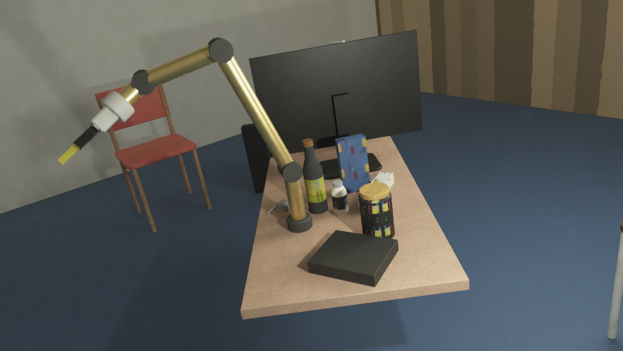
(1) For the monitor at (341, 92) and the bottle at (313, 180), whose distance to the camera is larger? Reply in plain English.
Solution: Comparing the monitor at (341, 92) with the bottle at (313, 180), the object at greater depth is the monitor.
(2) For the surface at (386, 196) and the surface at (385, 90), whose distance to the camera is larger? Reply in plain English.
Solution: Comparing the surface at (386, 196) with the surface at (385, 90), the object at greater depth is the surface at (385, 90).
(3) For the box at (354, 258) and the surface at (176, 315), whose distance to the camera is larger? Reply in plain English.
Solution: Comparing the box at (354, 258) with the surface at (176, 315), the object at greater depth is the surface at (176, 315).
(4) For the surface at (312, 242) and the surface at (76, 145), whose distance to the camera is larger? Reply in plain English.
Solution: Comparing the surface at (312, 242) with the surface at (76, 145), the object at greater depth is the surface at (312, 242).
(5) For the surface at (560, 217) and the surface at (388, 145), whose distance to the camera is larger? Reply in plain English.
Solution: Comparing the surface at (560, 217) with the surface at (388, 145), the object at greater depth is the surface at (560, 217).
